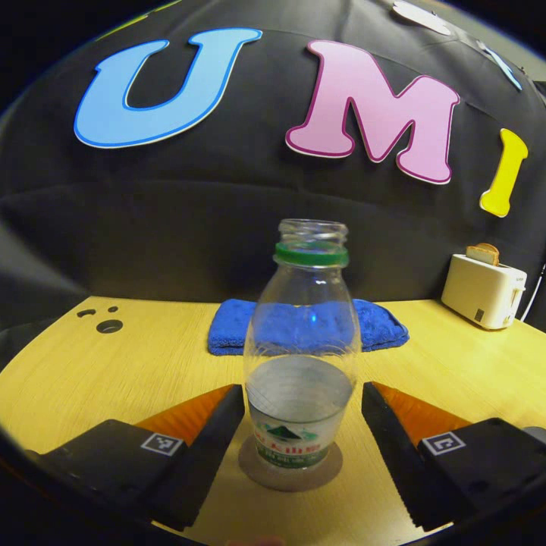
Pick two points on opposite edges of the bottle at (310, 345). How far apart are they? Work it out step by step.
Physical size ≈ 5.2 cm
Edges: (246, 335), (358, 354)
Size in the image = √((358 − 246)² + (354 − 335)²) = 114 px
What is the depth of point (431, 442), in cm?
6.7
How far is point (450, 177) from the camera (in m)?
0.429
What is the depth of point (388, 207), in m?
0.444
